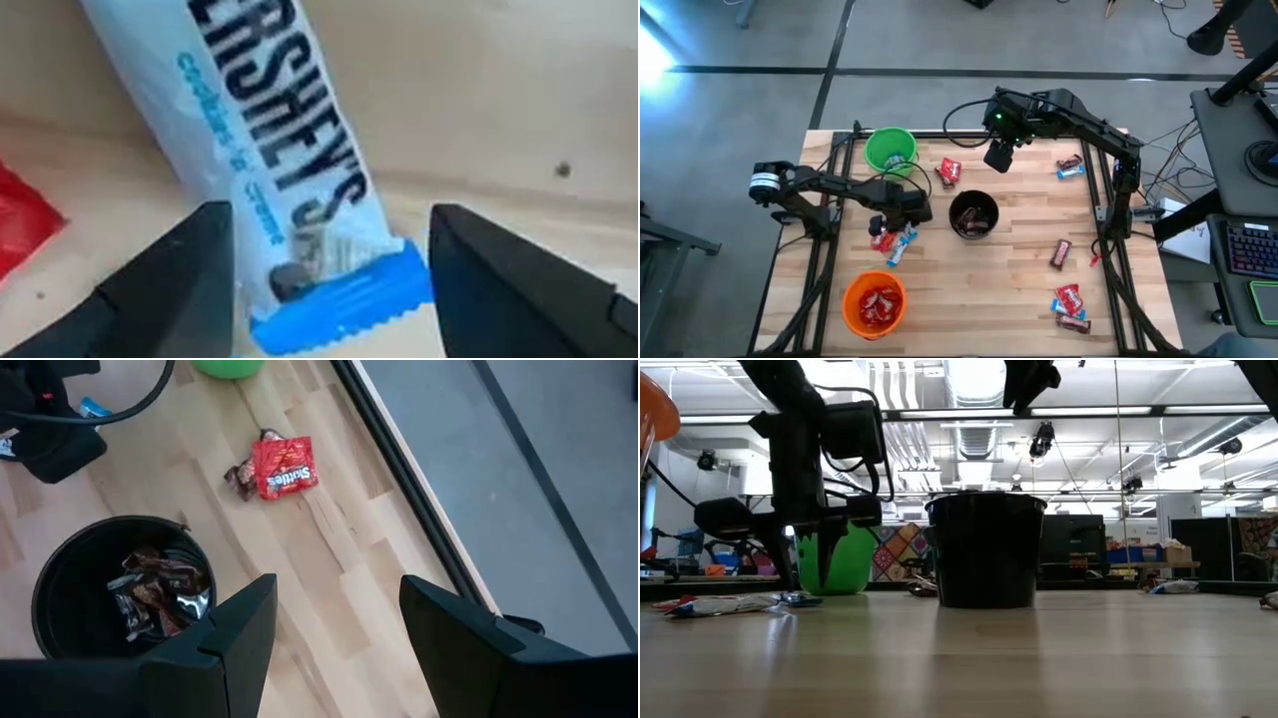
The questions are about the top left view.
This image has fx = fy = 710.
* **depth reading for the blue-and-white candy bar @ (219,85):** 9.9cm.
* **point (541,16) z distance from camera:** 11.8cm.
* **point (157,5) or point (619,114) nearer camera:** Point (157,5).
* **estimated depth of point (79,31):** 10.3cm.
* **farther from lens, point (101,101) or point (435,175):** Point (435,175).
